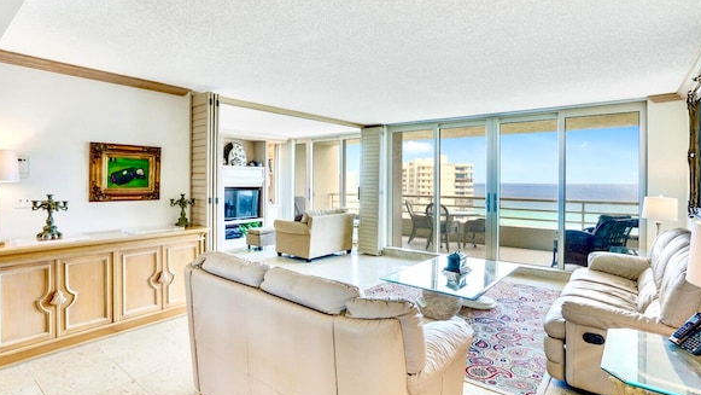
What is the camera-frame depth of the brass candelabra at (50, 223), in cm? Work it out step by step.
Edge pixels: (49, 194), (49, 240)
Real span across the view ≈ 38.5 cm
Span in the image = 240 - 194 = 46 px
Focal length ≈ 370 px
Depth = focal length * real span / span in the image = 370 * 38.5 / 46 = 309.7 cm
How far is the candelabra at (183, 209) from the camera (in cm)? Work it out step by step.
Edge pixels: (182, 193), (182, 227)
Real span across the view ≈ 36.9 cm
Span in the image = 227 - 193 = 34 px
Depth = focal length * real span / span in the image = 370 * 36.9 / 34 = 401.6 cm
